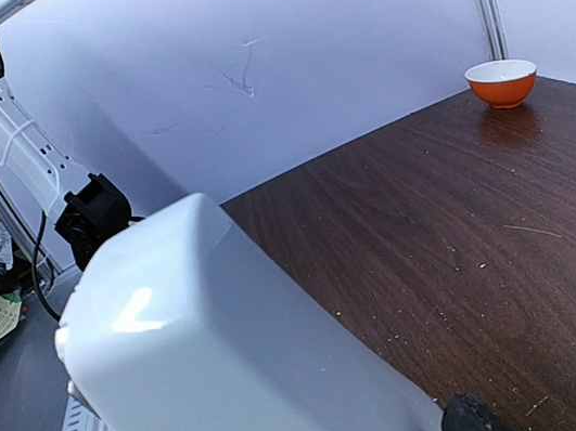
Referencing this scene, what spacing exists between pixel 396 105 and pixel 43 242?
2.380 feet

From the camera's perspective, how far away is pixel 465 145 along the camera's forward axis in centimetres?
43.9

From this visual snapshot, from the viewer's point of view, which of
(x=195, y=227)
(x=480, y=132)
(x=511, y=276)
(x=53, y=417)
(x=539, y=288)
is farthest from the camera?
(x=480, y=132)

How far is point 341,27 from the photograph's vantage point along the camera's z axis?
1.887 feet

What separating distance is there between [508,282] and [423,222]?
118 mm

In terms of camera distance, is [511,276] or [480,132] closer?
[511,276]

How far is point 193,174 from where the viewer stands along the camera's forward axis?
0.63 meters

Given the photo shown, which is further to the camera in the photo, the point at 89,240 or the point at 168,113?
the point at 168,113

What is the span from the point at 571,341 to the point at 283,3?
59.5 centimetres

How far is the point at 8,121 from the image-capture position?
1.091 ft

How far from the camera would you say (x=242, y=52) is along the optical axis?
563 mm

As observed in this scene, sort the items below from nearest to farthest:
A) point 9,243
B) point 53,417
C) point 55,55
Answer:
point 53,417, point 55,55, point 9,243

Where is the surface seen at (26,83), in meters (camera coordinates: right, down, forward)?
(-0.446, -0.223, 0.491)

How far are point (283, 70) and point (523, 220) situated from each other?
0.45 m

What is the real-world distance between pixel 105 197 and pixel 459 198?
0.39m

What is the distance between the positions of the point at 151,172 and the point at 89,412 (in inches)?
16.31

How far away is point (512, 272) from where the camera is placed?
25.0 centimetres

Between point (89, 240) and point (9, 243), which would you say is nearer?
point (89, 240)

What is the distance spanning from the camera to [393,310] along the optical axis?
27.5 centimetres

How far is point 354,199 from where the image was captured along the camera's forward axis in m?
0.44

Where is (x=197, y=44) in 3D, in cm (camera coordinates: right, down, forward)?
(-14.8, -27.5, 54.3)

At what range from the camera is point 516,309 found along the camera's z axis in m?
0.22

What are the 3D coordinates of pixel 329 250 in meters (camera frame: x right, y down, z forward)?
(0.042, 0.036, 0.374)
